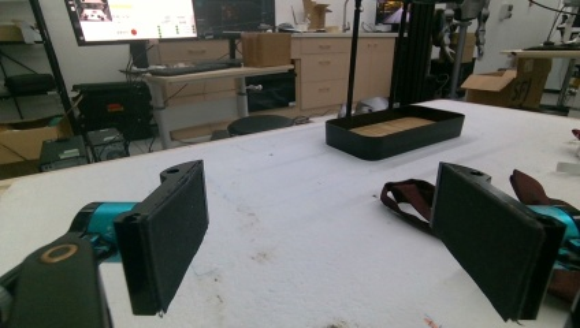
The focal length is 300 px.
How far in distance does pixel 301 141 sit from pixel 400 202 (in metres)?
0.204

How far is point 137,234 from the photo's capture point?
6.3cm

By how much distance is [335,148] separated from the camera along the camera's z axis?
402 mm

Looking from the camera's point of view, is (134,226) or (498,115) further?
(498,115)

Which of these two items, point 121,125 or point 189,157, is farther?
point 121,125

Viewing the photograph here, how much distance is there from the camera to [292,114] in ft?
9.991

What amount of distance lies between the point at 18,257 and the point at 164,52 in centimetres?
237.3

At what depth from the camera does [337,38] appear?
294.2cm

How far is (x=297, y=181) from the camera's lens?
313 mm

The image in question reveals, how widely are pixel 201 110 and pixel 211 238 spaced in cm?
182.0

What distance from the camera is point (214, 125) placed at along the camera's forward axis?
2097 millimetres

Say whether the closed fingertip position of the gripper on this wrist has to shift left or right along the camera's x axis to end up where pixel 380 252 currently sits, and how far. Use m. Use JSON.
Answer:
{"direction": "right", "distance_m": 0.054}

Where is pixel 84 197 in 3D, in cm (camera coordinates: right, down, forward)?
(-20.4, 3.3, 29.2)

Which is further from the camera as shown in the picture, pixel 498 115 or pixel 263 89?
pixel 263 89

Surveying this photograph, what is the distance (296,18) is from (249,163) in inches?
114.48

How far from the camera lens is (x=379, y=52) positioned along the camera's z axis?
3.241 metres

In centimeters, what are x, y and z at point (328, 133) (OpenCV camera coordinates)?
(5.3, -4.2, 40.4)

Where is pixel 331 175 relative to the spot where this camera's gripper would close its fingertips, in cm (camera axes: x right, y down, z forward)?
(3.5, 0.5, 20.9)

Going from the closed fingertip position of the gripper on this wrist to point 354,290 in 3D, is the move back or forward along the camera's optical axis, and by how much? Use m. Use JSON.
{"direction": "forward", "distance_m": 0.062}

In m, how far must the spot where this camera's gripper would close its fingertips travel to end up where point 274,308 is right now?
0.091

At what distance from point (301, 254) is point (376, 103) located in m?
2.642

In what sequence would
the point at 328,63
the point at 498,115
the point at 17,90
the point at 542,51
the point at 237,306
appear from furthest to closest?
the point at 328,63, the point at 17,90, the point at 542,51, the point at 498,115, the point at 237,306

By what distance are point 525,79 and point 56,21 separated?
348.8 cm

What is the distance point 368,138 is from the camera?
0.351 metres

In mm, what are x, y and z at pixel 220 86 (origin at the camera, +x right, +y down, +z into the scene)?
(-545, -609, 2336)

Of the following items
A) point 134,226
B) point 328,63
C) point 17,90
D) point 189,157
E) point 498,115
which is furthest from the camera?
point 328,63

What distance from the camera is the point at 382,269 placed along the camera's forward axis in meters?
0.190
